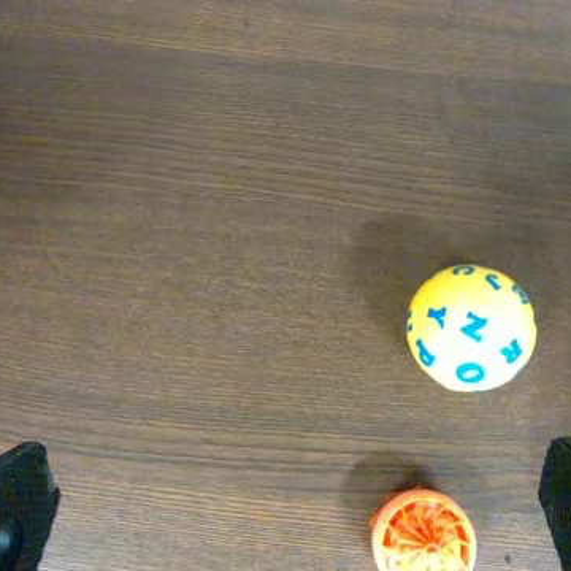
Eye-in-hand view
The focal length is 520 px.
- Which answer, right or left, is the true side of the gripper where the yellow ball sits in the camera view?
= right
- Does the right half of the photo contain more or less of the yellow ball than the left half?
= more
